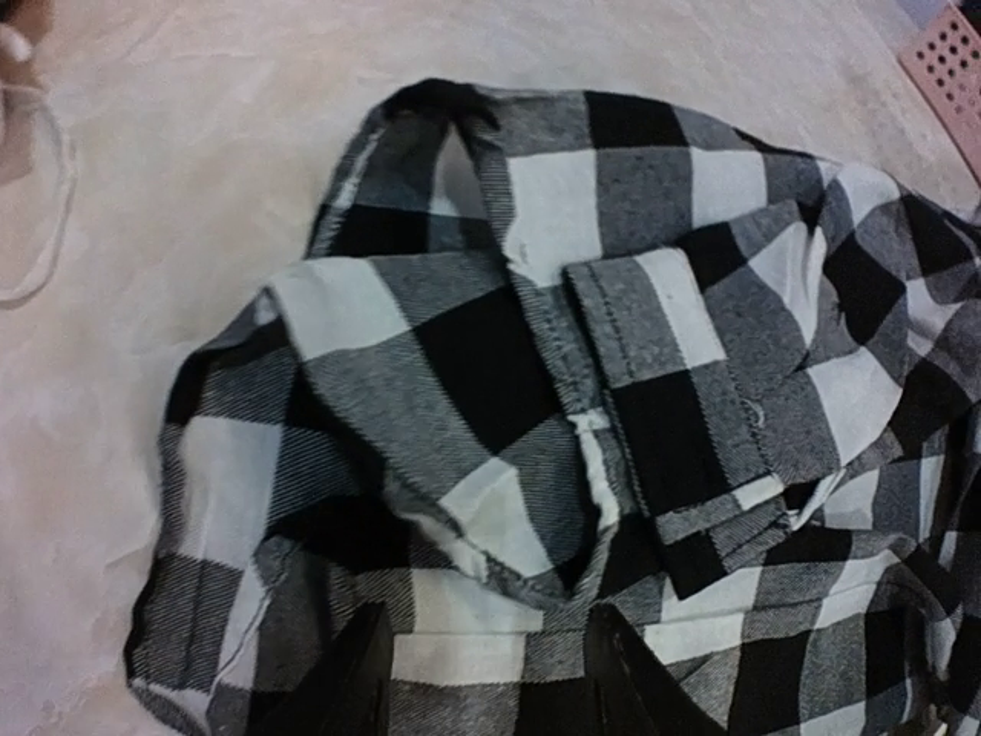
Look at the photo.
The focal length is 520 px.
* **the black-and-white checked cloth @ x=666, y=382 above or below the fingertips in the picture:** Above.
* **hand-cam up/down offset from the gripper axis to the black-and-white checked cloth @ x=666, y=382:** Up: 0.020 m.
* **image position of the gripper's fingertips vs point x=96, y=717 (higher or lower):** Higher.
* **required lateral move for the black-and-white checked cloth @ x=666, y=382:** Right.
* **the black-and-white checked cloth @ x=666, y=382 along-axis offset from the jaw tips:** 0.067 m.
